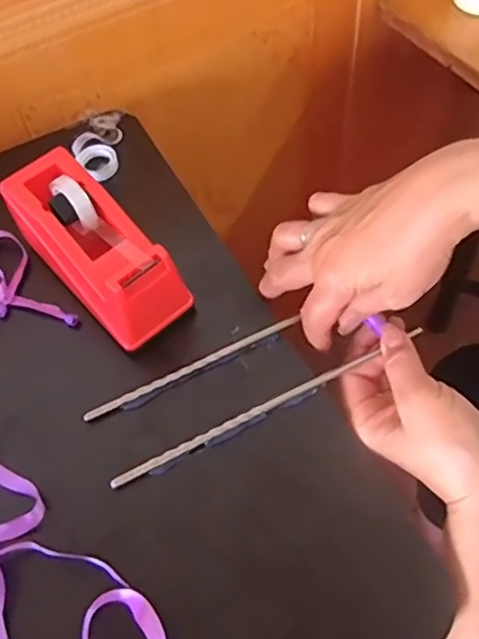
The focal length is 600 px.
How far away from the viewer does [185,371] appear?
1.338 feet

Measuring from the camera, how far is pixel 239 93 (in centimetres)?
68.7

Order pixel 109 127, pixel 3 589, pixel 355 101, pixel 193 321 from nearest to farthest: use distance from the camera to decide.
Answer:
1. pixel 3 589
2. pixel 193 321
3. pixel 109 127
4. pixel 355 101

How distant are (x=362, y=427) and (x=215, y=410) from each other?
9.2cm

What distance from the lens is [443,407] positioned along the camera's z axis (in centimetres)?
35.2

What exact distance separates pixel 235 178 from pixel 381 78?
0.737 feet

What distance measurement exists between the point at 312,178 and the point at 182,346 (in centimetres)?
53.5

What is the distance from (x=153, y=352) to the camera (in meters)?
0.422

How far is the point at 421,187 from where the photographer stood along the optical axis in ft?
1.072

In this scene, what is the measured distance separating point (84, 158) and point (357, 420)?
32.6cm

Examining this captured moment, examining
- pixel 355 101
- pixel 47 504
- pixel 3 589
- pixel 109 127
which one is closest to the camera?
pixel 3 589

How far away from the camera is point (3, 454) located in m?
0.382

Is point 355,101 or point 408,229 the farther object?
point 355,101

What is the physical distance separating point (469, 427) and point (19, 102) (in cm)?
48.2

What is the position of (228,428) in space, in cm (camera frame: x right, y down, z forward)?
(-0.7, 6.8, 38.2)

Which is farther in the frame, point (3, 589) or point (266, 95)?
point (266, 95)

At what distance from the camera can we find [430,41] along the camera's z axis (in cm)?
63.3

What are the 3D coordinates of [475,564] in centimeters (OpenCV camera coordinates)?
(12.4, 13.0, 33.5)

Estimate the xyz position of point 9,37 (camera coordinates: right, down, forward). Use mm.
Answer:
(-205, -251, 509)

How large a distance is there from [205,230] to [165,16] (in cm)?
25.3

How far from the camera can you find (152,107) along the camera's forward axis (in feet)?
2.101

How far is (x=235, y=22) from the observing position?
609 millimetres

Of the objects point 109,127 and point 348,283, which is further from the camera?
point 109,127
